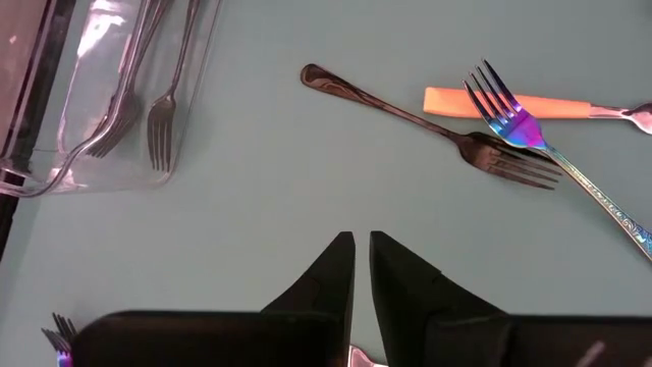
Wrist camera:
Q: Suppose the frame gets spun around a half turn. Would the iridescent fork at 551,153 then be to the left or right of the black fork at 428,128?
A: left
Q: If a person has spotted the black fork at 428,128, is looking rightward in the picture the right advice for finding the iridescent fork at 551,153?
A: yes
